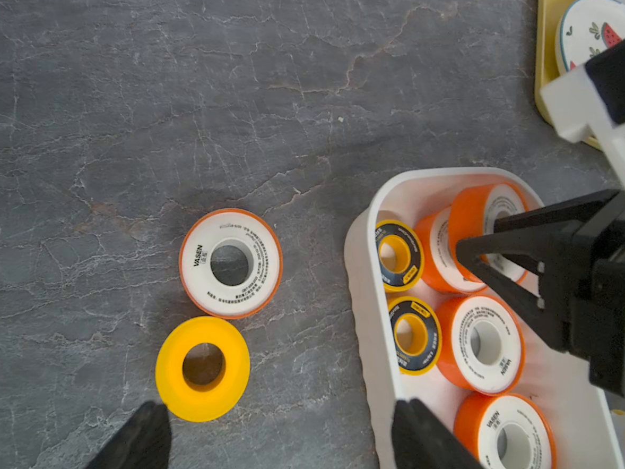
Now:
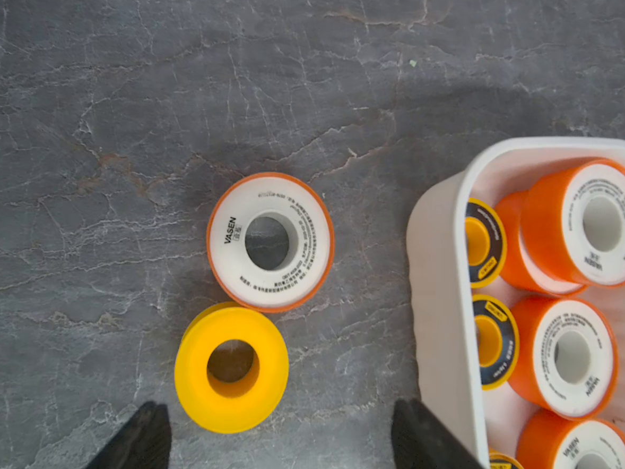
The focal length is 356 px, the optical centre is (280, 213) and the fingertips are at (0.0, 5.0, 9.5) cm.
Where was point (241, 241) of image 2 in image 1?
[207, 264]
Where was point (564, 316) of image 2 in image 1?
[475, 310]
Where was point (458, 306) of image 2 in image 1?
[376, 305]
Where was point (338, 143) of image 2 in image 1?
[284, 184]
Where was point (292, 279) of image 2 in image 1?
[249, 291]
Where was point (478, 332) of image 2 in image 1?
[407, 327]
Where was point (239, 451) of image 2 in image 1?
[213, 445]
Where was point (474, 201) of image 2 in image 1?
[393, 221]
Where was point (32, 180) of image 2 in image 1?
[36, 226]
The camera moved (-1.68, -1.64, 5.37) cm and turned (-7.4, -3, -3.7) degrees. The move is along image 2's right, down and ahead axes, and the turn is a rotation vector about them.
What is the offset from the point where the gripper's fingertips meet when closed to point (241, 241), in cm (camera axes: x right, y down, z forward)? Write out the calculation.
Match in image 1: (207, 264)
Lens distortion: small, but non-square pixels can throw off triangulation
Depth ≈ 19.1 cm
Right of the camera = (x − centre x) × depth ÷ focal length = (241 − 280) × 19.1 ÷ 356 = -2.1 cm
Down from the camera = (y − centre y) × depth ÷ focal length = (241 − 213) × 19.1 ÷ 356 = 1.5 cm
From the fingertips = (right, down, depth) − fingertips = (-2.1, 1.5, 19.1) − (0.0, 5.0, 9.5) = (-2.1, -3.5, 9.6) cm
Would closing now pinch that exact spot? no
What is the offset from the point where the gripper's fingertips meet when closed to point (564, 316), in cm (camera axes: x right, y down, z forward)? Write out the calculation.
Match in image 1: (475, 310)
Lens distortion: small
Without the rotation = (475, 310) rotated by (7.4, 3, 3.7) degrees = (489, 277)
Disparity in x = 489 − 564 = -75 px
Pixels from centre = 489 − 280 = 209 px
Depth = (focal length × move right − pixels from centre × move ahead) ÷ disparity = (356 × (-1.68) − 209 × 5.37) ÷ (-75) = (-598.08 − 1122.33) ÷ (-75) = -1720.41 ÷ (-75) = 22.9 cm
Right of the camera ≈ 18.3 cm
Down from the camera ≈ 6.2 cm
From the fingertips = (right, down, depth) − fingertips = (18.3, 6.2, 22.9) − (0.0, 5.0, 9.5) = (18.3, 1.2, 13.4) cm
Would closing now pinch that exact spot? no
